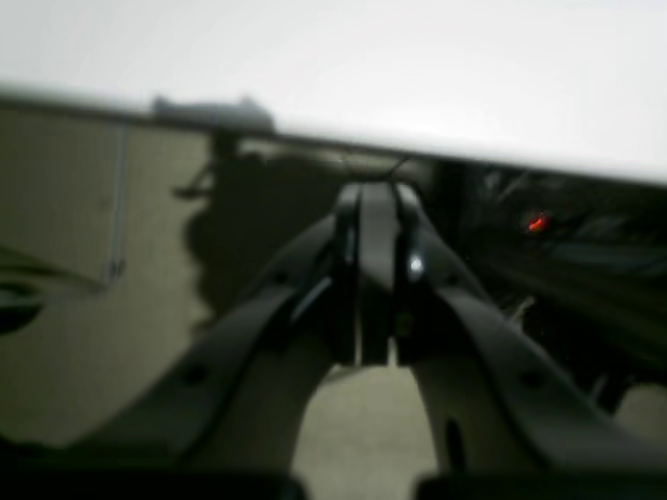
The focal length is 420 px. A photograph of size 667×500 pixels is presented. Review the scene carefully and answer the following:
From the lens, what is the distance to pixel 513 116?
155mm

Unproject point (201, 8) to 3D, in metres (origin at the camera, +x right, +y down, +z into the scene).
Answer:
(-0.048, -0.089, 0.159)

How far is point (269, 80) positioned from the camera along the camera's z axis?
0.524 feet

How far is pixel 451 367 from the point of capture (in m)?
0.079

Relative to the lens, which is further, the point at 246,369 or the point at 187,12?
the point at 187,12

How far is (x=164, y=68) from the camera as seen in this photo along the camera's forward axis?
0.532ft

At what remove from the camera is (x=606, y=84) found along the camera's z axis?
0.151m

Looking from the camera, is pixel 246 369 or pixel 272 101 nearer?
pixel 246 369

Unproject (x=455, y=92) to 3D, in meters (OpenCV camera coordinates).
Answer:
(0.047, -0.060, 0.156)

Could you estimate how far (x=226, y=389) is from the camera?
63mm

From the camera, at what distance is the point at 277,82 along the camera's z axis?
16.0cm

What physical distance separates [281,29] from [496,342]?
5.50 inches

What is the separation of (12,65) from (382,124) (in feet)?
0.456

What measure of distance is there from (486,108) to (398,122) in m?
0.034

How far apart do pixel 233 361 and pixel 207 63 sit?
0.131m

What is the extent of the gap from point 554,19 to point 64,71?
0.184m

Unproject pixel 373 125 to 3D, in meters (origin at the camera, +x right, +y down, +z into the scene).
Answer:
(0.016, -0.047, 0.159)

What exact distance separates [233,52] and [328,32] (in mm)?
36

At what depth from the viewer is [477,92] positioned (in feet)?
0.510

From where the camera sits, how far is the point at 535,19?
0.151 meters

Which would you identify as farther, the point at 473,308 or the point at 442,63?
the point at 442,63
